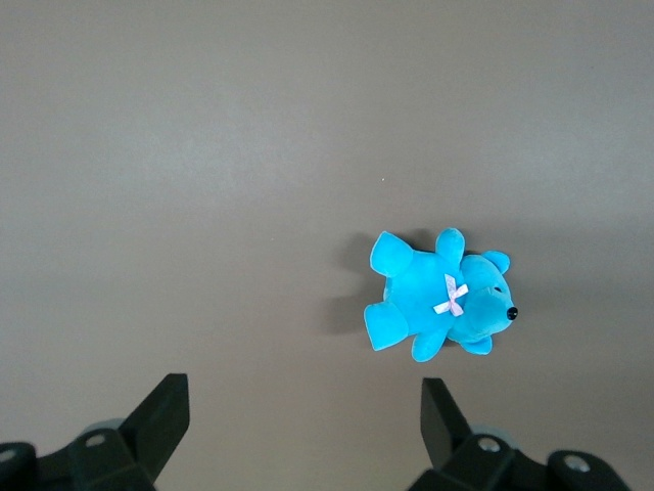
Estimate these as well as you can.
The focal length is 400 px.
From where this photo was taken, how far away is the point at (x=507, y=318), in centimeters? It's about 49.6 centimeters away.
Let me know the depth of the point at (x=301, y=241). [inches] 21.5 inches.
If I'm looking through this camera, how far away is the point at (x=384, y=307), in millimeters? 505 millimeters, roughly.
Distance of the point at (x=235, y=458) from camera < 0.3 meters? nope
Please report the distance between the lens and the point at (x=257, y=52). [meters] Somewhere near 0.505 meters.
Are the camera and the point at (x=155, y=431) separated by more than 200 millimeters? nope
